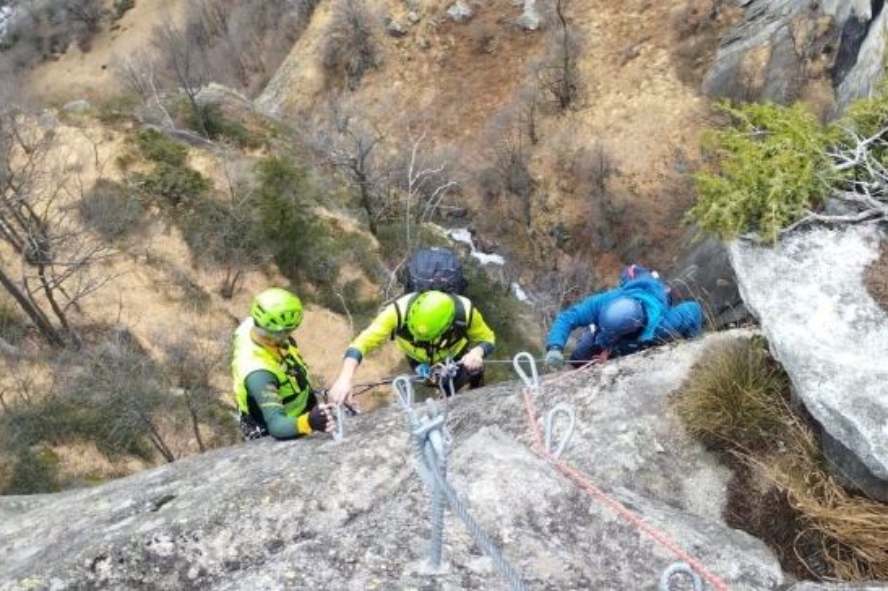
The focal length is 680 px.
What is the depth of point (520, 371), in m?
5.004
